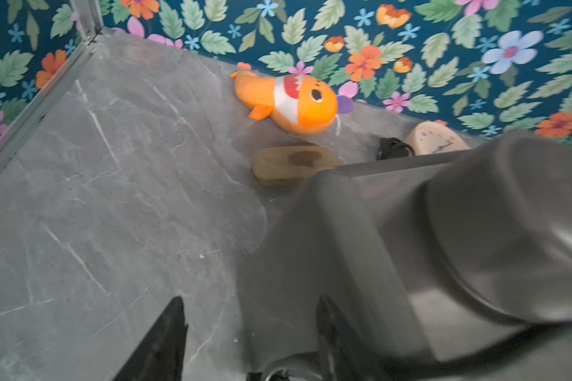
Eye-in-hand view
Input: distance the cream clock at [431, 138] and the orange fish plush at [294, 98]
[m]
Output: roughly 0.336 meters
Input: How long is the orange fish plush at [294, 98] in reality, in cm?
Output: Looks like 17.7 centimeters.
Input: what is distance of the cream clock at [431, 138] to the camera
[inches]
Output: 22.7 inches or so.
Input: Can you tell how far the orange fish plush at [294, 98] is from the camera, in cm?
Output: 46.0 centimeters.
